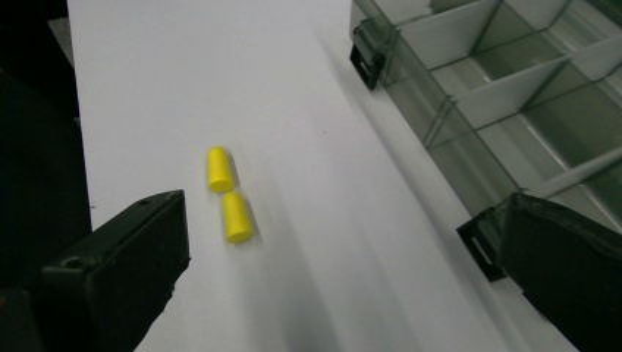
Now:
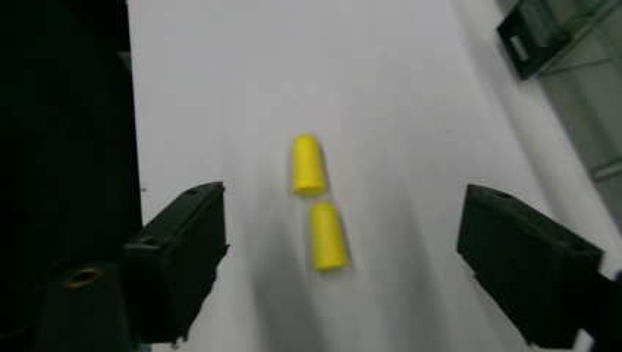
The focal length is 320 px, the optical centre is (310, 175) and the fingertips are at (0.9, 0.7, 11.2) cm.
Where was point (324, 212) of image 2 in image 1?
[232, 199]
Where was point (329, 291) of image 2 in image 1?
[242, 256]
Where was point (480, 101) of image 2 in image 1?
[346, 109]
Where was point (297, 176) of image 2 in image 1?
[210, 176]
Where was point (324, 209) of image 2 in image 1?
[233, 197]
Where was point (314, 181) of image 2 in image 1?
[223, 177]
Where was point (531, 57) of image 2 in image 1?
[370, 73]
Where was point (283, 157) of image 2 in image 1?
[202, 165]
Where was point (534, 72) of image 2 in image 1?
[377, 83]
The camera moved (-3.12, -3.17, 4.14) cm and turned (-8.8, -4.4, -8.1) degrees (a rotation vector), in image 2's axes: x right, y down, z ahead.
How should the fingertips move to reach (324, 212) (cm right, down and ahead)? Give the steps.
Match in image 1: (232, 199)
Lens distortion: small
With the camera's turn undone = (232, 199) rotated by (8.8, 4.4, 8.1) degrees = (258, 141)
Shift in y = 141 − 212 = -71 px
Pixels from centre = 141 − 175 = -34 px
Depth = (focal length × move down − pixels from centre × move ahead) / shift = (320 × (-3.17) − (-34) × 4.14) / (-71) = (-1014.4 − (-140.76)) / (-71) = -873.64 / (-71) = 12.3 cm
Right of the camera = (x − centre x) × depth / focal length = (324 − 310) × 12.3 / 320 = 0.5 cm
Down from the camera = (y − centre y) × depth / focal length = (212 − 175) × 12.3 / 320 = 1.4 cm
Offset = (right, down, depth) − fingertips = (0.5, 1.4, 12.3) − (0.9, 0.7, 11.2) = (-0.4, 0.7, 1.1) cm
If I closed now, would that point be between the fingertips? maybe
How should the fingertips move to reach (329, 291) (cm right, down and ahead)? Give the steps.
Match in image 1: (242, 256)
Lens distortion: small
With the camera's turn undone = (242, 256) rotated by (8.8, 4.4, 8.1) degrees = (262, 196)
Shift in y = 196 − 291 = -95 px
Pixels from centre = 196 − 175 = 21 px
Depth = (focal length × move down − pixels from centre × move ahead) / shift = (320 × (-3.17) − 21 × 4.14) / (-95) = (-1014.4 − 86.94) / (-95) = -1101.34 / (-95) = 11.6 cm
Right of the camera = (x − centre x) × depth / focal length = (329 − 310) × 11.6 / 320 = 0.7 cm
Down from the camera = (y − centre y) × depth / focal length = (291 − 175) × 11.6 / 320 = 4.2 cm
Offset = (right, down, depth) − fingertips = (0.7, 4.2, 11.6) − (0.9, 0.7, 11.2) = (-0.2, 3.5, 0.4) cm
If I closed now, would that point be between the fingertips? no
